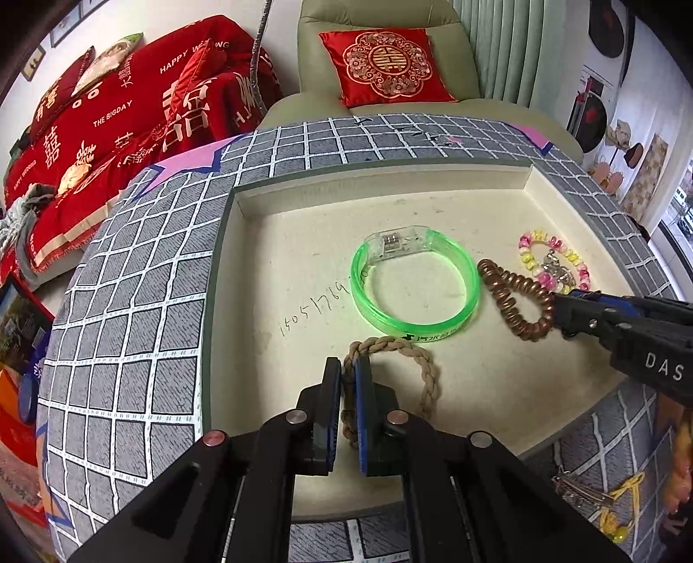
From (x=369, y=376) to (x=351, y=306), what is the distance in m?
0.060

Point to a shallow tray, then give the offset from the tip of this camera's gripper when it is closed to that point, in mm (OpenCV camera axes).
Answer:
[303,243], offset (-33, -73, 55)

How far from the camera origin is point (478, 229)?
0.190 metres

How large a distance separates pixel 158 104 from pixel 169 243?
130.7 cm

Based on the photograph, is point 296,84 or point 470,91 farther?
point 296,84

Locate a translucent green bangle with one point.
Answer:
(469,286)

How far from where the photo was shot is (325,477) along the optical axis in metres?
0.104

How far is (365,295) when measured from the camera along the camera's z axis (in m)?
0.145

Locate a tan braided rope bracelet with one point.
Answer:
(426, 377)

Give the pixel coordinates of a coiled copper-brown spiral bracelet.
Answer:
[504,299]

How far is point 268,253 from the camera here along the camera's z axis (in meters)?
0.182

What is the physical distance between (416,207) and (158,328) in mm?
219

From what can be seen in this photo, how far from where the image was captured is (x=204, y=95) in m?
0.493

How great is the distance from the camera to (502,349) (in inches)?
5.26

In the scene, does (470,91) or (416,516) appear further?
(470,91)

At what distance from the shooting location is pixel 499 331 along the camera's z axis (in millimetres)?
140

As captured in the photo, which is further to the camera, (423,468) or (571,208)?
(571,208)

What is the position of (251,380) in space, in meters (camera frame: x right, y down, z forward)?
(-0.052, 0.045, 0.130)

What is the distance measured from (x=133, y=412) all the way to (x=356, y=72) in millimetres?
991

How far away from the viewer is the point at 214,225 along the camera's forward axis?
0.690 ft

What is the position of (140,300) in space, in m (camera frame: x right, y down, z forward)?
(-0.168, 0.003, 0.167)
